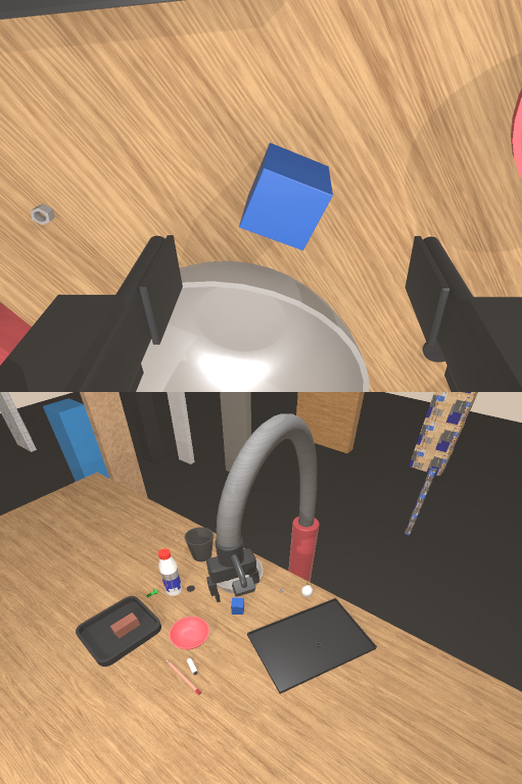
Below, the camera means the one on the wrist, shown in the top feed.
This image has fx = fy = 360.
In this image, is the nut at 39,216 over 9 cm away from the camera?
Yes.
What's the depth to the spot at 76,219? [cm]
That's 21.4 cm.
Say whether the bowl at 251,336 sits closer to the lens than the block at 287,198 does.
No.
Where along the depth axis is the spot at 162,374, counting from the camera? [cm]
Somewhere near 23.8 cm.
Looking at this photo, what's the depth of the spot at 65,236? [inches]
Roughly 8.7 in.
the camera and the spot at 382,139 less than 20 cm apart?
Yes.
